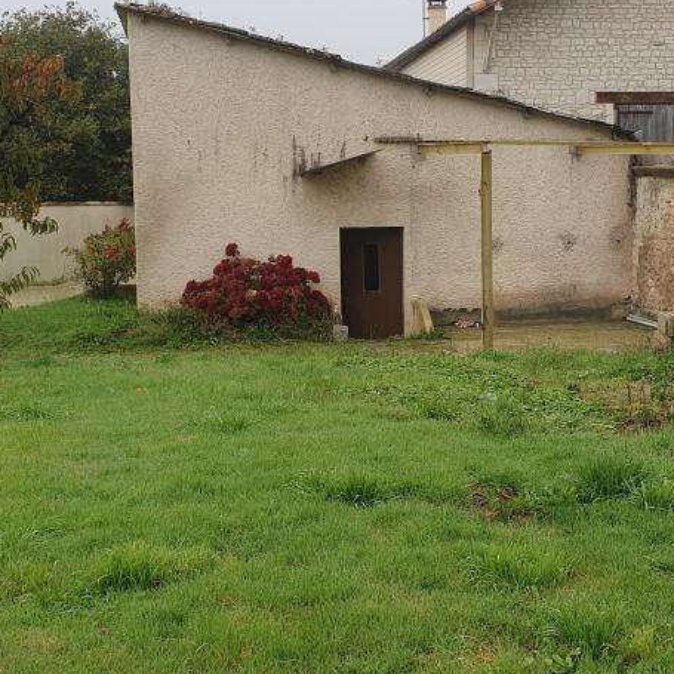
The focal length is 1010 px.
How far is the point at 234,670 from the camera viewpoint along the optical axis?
11.9 ft

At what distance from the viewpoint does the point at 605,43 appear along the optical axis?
56.7 feet

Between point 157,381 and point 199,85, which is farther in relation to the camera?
point 199,85

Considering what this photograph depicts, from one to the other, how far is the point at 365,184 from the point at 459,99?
1.87 meters

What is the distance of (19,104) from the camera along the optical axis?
41.9 ft

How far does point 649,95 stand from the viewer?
17448 mm

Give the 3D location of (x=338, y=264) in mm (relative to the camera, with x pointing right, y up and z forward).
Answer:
(22, 1079, 14940)

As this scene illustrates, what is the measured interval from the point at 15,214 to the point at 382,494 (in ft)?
27.9

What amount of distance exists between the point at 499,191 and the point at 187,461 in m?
9.93

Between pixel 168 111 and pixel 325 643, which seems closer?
pixel 325 643

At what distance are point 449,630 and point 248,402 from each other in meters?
4.74

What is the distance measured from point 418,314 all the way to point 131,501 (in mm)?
9872

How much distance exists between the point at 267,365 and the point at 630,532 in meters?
6.30

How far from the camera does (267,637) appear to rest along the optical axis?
12.6 ft

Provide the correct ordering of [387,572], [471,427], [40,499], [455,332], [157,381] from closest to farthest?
[387,572] < [40,499] < [471,427] < [157,381] < [455,332]

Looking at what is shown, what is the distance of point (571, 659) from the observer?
12.0ft

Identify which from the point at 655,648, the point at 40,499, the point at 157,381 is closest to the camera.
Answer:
the point at 655,648

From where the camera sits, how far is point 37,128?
2528cm

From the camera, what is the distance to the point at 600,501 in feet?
18.0

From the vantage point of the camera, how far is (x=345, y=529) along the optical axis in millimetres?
5069

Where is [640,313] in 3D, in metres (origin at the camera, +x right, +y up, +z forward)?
(4.66, 0.37, 15.44)

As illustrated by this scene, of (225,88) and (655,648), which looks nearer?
(655,648)

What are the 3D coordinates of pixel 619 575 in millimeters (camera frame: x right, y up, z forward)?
(1233, -1037, 4424)
